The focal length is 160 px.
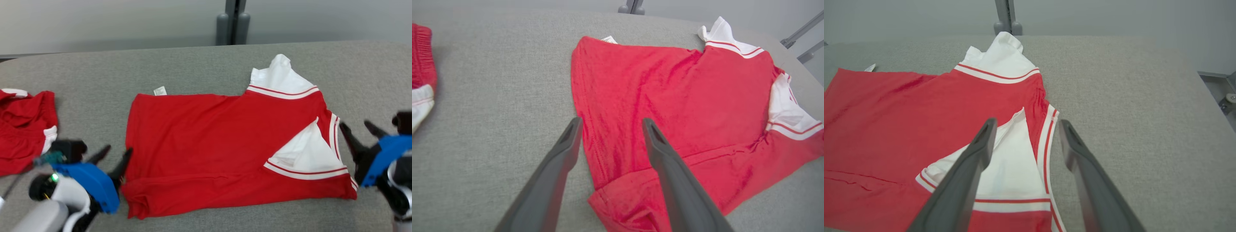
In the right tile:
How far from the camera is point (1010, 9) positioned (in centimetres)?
54.9

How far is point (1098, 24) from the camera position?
0.56 metres

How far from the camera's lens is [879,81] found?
0.28 m

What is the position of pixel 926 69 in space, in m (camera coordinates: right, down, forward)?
(-0.194, -0.084, 0.294)

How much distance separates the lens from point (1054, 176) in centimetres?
18.8

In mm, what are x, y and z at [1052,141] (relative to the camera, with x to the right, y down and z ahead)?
(31, 36, 208)

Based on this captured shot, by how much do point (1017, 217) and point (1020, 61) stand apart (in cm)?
23.0

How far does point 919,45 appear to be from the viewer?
0.35 meters

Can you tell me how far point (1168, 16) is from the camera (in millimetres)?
498

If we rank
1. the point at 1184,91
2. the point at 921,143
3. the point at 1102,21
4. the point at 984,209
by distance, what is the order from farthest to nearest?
the point at 1102,21, the point at 1184,91, the point at 921,143, the point at 984,209

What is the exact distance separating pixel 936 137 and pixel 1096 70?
0.28 meters

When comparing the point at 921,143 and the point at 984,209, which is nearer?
the point at 984,209

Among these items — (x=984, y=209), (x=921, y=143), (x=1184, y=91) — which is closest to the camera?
(x=984, y=209)

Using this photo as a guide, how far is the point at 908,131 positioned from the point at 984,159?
20.8cm

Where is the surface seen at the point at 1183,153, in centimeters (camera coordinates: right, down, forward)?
(20.4, 5.2, 19.7)

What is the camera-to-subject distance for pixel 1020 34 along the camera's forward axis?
0.61 metres

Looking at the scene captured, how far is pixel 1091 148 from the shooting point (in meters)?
0.20

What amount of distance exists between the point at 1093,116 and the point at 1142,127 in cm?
6.9

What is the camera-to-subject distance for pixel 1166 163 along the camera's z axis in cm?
19.2

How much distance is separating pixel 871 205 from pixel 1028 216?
19.5 cm

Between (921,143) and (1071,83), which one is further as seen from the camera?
(1071,83)

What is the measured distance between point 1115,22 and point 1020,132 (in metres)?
0.58

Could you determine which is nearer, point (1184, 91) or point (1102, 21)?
point (1184, 91)
